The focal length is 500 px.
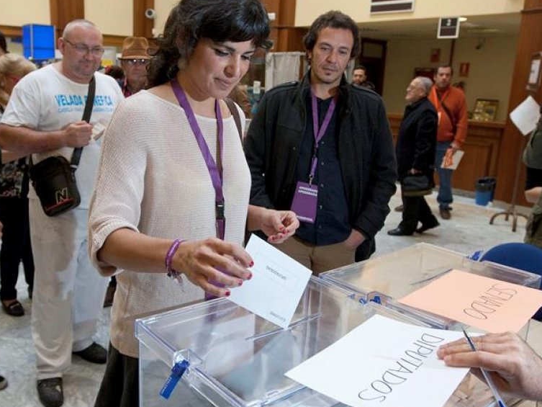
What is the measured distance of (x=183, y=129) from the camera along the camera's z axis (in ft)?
3.66

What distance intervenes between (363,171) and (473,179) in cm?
557

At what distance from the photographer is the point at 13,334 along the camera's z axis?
269cm

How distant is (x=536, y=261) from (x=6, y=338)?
2641 millimetres

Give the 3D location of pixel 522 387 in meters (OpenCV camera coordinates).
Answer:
(0.40, 0.29, 0.80)

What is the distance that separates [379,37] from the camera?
394 inches

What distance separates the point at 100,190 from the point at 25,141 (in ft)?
4.08

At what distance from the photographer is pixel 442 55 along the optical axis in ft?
31.6

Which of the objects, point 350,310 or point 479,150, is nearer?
point 350,310

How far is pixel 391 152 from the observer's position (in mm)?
2132

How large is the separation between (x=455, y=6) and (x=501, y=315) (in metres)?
6.44

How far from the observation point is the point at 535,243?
108 inches

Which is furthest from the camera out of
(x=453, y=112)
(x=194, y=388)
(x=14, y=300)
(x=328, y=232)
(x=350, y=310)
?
(x=453, y=112)

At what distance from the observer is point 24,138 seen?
204cm

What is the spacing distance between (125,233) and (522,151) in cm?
606

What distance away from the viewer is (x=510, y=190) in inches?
246

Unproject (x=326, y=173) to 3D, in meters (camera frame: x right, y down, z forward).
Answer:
(0.23, -0.12, 2.03)

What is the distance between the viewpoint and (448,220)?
585cm

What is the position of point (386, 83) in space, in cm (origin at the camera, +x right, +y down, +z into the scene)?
(246, -257, 1067)

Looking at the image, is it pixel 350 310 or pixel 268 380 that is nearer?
pixel 268 380

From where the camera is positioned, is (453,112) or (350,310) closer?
(350,310)

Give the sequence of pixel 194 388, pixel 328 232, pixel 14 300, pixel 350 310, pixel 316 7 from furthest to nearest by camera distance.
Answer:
1. pixel 316 7
2. pixel 14 300
3. pixel 328 232
4. pixel 350 310
5. pixel 194 388

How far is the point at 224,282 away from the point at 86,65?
5.62ft
